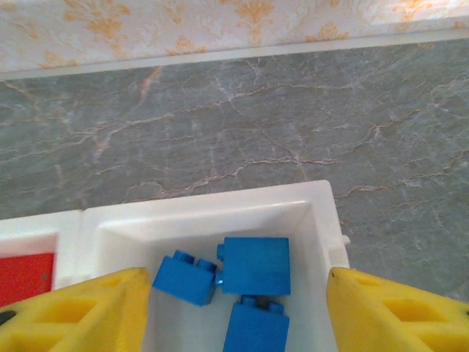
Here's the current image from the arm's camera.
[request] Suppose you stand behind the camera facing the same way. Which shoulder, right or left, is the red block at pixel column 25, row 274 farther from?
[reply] right
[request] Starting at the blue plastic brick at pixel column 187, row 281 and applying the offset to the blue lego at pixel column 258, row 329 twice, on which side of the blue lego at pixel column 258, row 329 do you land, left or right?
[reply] right
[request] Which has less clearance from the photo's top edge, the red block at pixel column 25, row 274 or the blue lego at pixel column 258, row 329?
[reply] the red block
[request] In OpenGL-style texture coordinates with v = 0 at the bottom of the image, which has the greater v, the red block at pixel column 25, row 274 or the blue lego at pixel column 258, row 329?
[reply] the red block
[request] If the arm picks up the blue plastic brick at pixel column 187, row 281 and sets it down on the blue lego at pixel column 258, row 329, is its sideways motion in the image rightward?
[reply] yes
